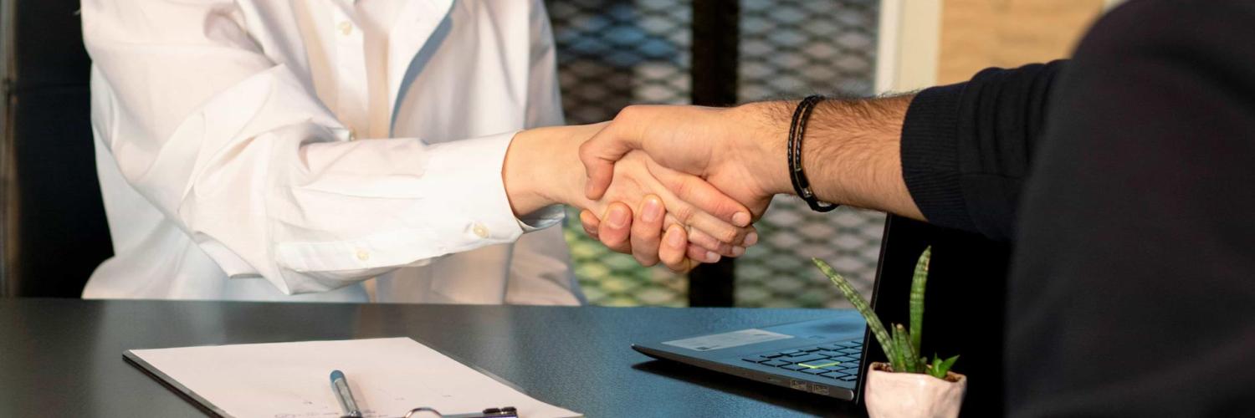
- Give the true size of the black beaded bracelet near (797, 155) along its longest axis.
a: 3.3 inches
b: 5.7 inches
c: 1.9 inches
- a: 3.3 inches
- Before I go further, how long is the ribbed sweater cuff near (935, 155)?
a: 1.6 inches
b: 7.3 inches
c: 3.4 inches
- c: 3.4 inches
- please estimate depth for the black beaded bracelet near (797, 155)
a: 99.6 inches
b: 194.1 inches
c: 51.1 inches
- c: 51.1 inches
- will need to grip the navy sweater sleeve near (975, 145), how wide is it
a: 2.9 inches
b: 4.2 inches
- b: 4.2 inches
